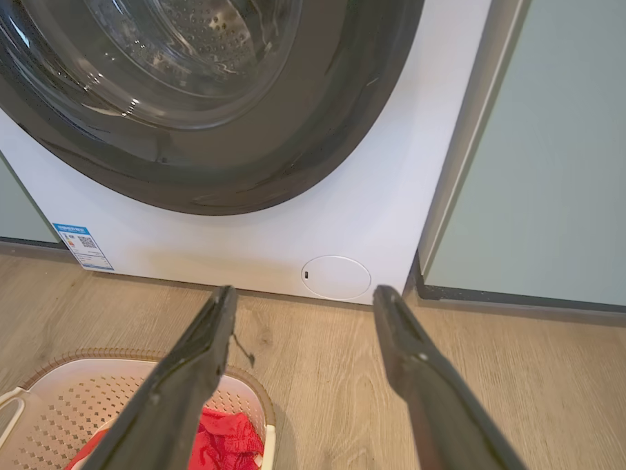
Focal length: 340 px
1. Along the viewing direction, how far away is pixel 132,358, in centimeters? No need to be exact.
About 37 cm
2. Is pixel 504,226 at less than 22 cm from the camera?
No
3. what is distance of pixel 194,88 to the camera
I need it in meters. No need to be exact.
About 0.37 m
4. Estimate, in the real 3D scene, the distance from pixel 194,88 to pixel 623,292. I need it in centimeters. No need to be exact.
About 66 cm
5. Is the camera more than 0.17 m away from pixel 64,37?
Yes
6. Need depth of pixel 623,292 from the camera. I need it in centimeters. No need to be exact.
About 51 cm
